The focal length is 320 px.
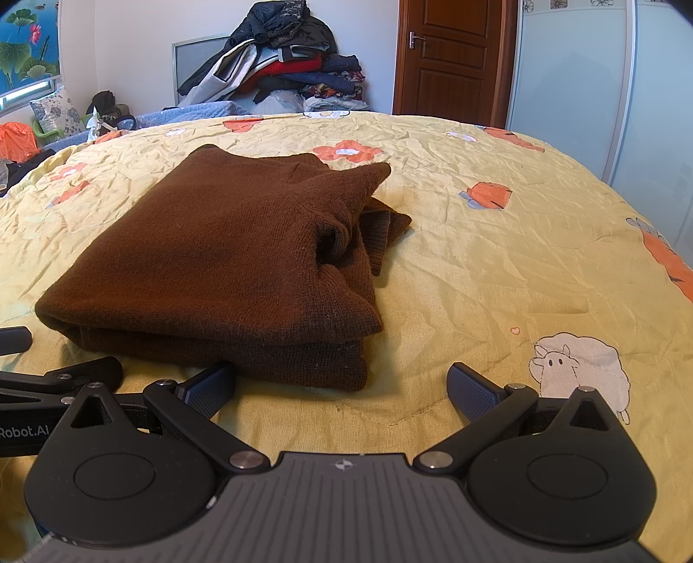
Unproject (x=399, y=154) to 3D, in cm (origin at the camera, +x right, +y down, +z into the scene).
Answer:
(7.9, -18.6, 41.2)

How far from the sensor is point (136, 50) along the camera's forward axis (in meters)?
1.752

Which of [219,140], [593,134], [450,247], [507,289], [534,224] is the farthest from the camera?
[593,134]

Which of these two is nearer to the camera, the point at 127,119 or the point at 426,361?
the point at 426,361

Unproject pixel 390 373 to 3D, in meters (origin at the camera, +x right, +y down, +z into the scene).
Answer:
(0.022, 0.039, 0.147)

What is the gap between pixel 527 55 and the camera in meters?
0.929

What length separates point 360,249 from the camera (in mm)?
159

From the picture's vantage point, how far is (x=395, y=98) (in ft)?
7.086

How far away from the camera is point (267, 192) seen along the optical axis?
0.208 m

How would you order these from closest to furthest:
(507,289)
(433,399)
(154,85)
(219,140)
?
(433,399) < (507,289) < (219,140) < (154,85)

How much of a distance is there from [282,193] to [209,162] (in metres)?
0.157

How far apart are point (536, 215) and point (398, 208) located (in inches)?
5.92

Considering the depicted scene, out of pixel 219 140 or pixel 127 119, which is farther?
pixel 127 119

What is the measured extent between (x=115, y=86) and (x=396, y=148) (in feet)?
10.089

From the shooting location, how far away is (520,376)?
0.141 m

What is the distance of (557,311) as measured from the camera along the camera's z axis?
17.7 centimetres

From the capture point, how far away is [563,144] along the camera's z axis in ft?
2.772

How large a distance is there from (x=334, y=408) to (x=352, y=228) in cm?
9.2

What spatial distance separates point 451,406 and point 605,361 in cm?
11.0

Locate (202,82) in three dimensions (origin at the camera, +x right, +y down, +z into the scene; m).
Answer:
(-0.855, -1.256, 1.528)

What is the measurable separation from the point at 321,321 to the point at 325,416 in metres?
0.042

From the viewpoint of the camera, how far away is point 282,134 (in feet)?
1.649

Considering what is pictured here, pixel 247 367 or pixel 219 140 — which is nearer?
pixel 247 367
